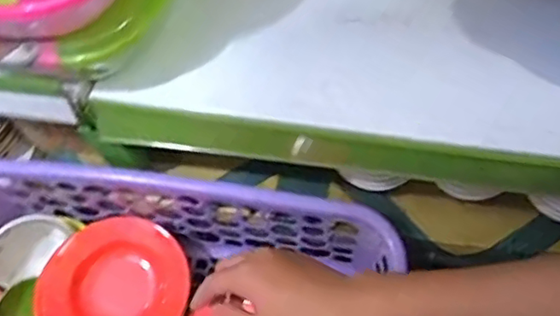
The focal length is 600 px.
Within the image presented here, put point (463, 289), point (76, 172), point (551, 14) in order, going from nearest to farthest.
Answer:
point (463, 289) → point (551, 14) → point (76, 172)

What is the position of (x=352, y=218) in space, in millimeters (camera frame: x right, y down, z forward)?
(67, 54, 546)

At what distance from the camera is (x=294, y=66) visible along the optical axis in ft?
1.670

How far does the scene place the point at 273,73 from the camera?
0.511 metres

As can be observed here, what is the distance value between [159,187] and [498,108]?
31.4 cm

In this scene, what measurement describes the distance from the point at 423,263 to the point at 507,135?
19.1cm

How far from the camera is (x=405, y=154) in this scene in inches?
18.88

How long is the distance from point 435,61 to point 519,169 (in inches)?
4.53

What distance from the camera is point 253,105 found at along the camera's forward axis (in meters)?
0.501

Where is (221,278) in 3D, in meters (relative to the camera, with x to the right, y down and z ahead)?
(-0.043, 0.091, 0.468)

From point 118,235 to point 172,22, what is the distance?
8.86 inches

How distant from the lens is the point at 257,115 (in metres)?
0.500

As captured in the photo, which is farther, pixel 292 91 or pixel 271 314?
pixel 292 91

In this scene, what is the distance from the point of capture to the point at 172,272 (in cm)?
63.9

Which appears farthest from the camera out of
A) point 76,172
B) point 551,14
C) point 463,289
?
point 76,172

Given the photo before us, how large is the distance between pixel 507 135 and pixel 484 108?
0.100 ft

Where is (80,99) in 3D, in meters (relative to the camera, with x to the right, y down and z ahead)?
(-0.168, -0.050, 0.530)

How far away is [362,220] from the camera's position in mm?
545

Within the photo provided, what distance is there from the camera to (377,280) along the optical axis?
0.446m

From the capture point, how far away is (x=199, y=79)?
52.4 centimetres

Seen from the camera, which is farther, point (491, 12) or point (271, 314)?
point (491, 12)

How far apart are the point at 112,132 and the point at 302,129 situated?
0.173 m

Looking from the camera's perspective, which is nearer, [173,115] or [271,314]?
[271,314]
